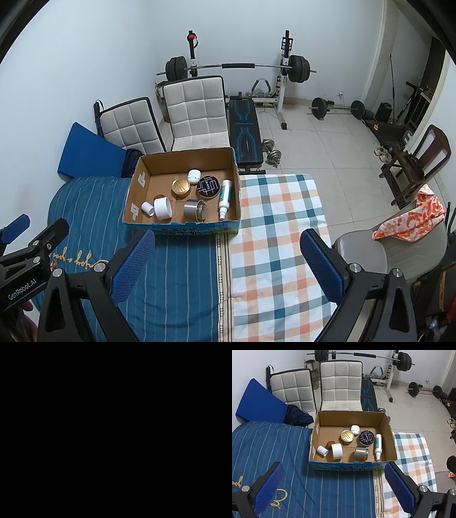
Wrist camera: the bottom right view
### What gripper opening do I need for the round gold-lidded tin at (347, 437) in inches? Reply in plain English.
Around 2.4 inches, I'd say.

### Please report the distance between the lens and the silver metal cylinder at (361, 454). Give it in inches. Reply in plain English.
18.7 inches.

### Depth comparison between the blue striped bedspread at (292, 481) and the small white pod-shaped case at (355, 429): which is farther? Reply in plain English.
The small white pod-shaped case is further.

